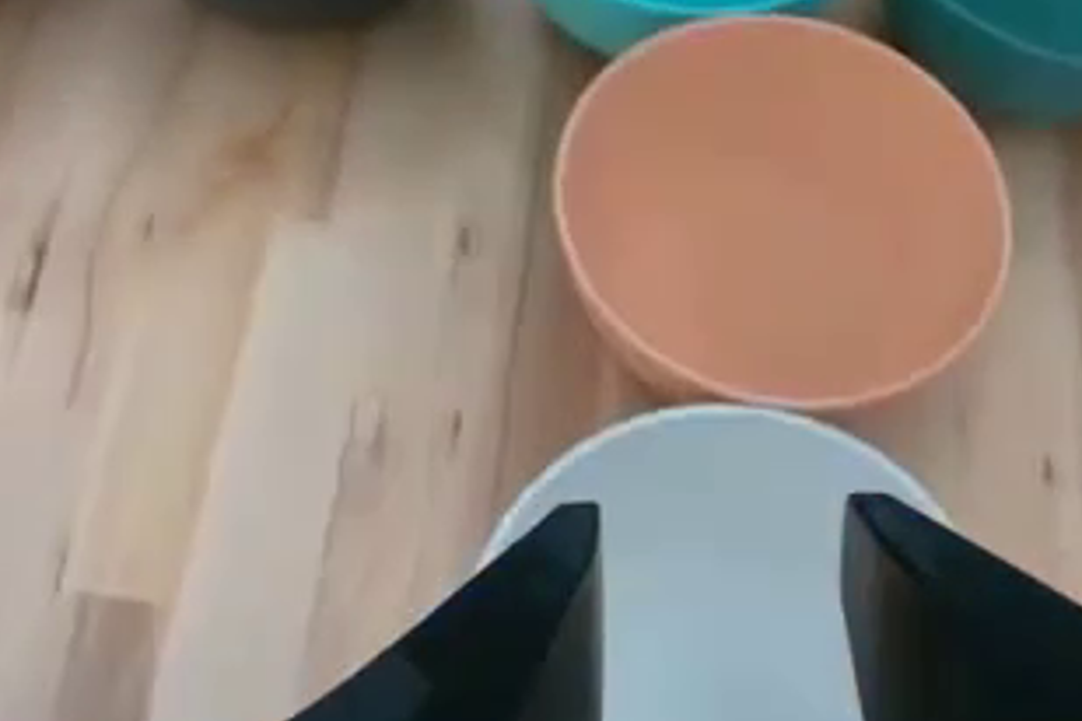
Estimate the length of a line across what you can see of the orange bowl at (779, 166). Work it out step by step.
Physical size ≈ 14.9 cm
Opposite edges: (558, 215), (1006, 215)
Size in the image = 1006 − 558 = 448 px
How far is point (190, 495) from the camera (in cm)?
38.3
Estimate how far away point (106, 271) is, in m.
0.417
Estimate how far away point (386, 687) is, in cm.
6.8
